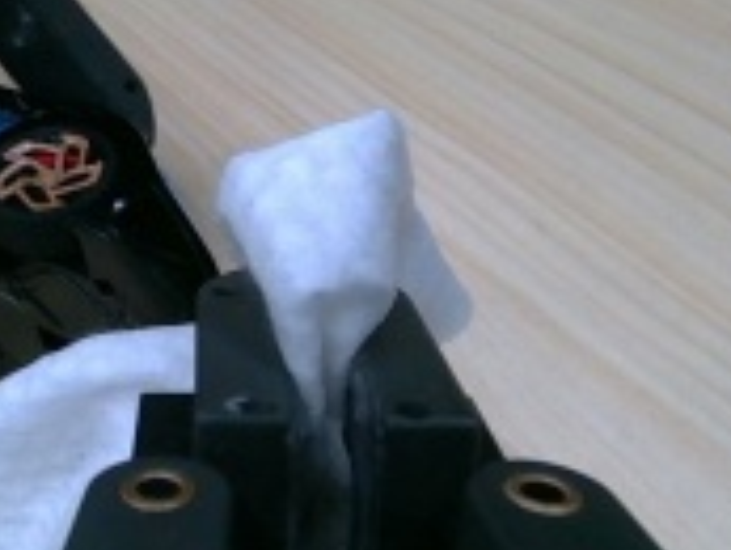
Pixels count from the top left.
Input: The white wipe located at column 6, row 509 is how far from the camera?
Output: Roughly 9.3 centimetres.
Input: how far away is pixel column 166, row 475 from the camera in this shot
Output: Roughly 6.9 centimetres.
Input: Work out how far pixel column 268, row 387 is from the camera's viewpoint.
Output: Roughly 7.9 centimetres.
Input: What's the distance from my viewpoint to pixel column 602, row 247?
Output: Roughly 21.2 centimetres.
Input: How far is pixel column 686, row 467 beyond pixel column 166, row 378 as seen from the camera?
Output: Roughly 7.4 centimetres.
